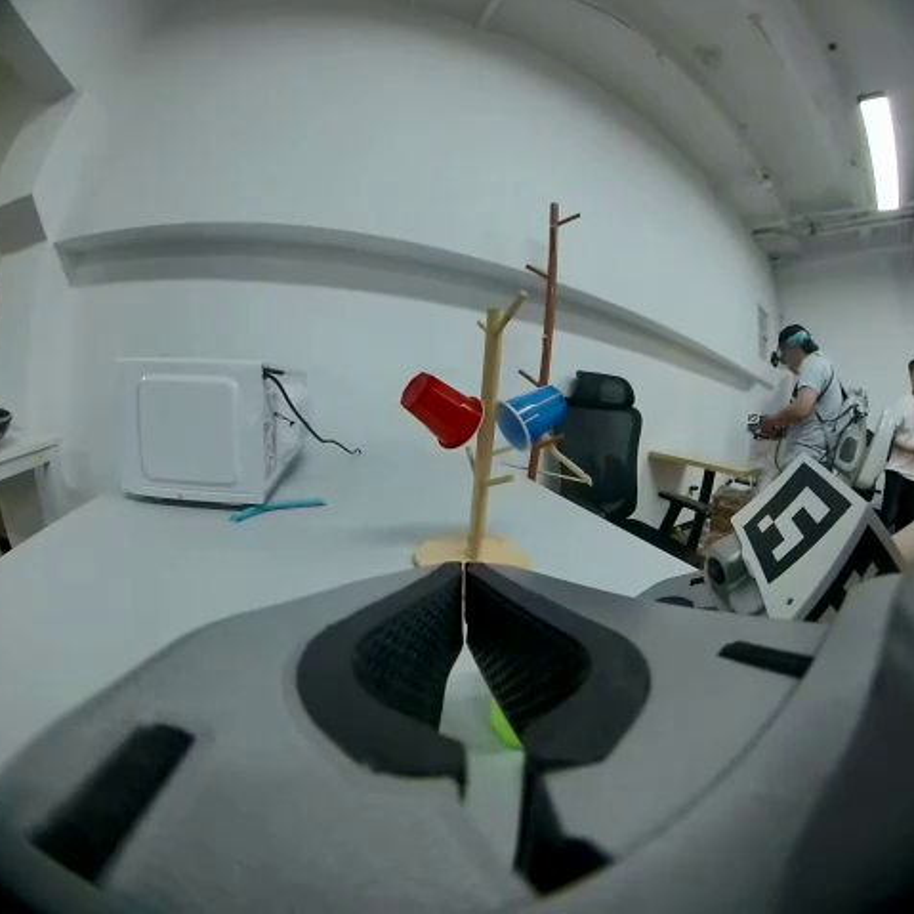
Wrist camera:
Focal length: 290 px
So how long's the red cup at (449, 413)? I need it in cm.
9.2 centimeters
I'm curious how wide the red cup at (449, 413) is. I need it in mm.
51 millimeters
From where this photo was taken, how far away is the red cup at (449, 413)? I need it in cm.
31.5 centimeters
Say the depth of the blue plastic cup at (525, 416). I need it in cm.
33.3 centimeters
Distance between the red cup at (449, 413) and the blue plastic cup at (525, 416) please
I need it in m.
0.091 meters
